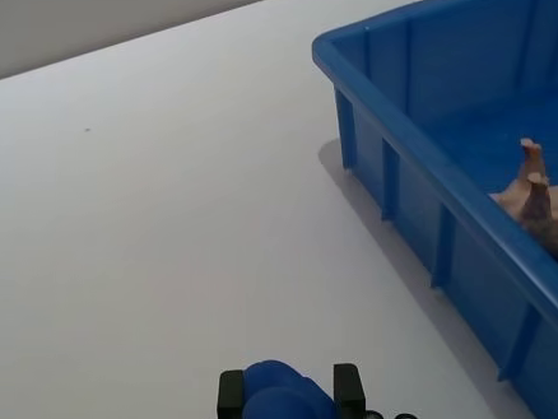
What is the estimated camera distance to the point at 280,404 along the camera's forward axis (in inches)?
5.93

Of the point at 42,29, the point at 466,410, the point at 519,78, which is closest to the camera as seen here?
the point at 466,410

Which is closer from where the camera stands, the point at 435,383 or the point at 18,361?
the point at 435,383

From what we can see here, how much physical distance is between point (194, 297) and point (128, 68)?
0.237 m

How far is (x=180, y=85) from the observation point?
36.3 centimetres

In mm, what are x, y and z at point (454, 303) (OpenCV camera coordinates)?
(70, 38, 202)

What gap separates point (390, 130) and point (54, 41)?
1.205ft

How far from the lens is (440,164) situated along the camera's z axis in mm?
155

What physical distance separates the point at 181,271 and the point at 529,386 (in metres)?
0.148

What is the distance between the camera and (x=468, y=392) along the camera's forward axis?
17.7 centimetres

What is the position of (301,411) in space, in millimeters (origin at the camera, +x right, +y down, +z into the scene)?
(7, 61, 150)

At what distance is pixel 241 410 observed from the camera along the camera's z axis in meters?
0.155

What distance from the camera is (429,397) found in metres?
0.178

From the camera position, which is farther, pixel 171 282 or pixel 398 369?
pixel 171 282

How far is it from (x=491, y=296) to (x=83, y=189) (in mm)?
225

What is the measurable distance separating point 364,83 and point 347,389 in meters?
0.113

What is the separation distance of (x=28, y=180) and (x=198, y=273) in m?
0.142

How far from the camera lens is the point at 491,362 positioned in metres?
0.184

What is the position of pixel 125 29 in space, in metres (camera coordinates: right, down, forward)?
(-0.138, -0.161, 0.447)

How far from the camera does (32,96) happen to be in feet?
1.224

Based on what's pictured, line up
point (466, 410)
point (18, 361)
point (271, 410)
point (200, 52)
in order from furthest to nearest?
point (200, 52) → point (18, 361) → point (466, 410) → point (271, 410)

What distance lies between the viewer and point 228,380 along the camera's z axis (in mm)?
165

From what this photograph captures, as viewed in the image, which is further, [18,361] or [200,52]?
[200,52]
